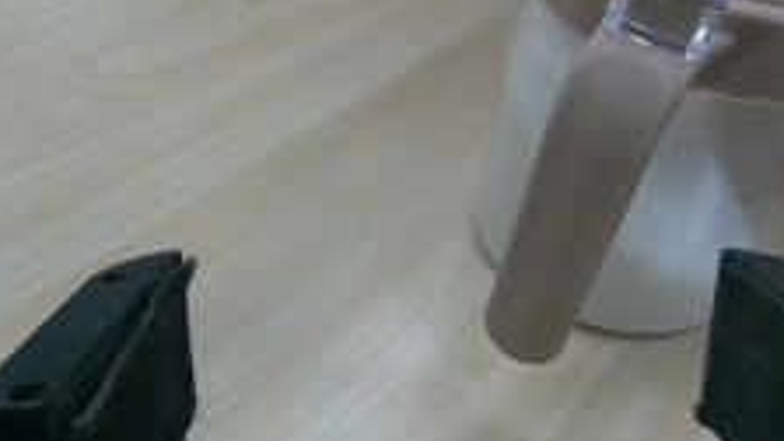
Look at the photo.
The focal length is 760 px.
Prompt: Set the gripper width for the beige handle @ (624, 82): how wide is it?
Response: 1.7 centimetres

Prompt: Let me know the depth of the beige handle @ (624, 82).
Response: 12.1 centimetres

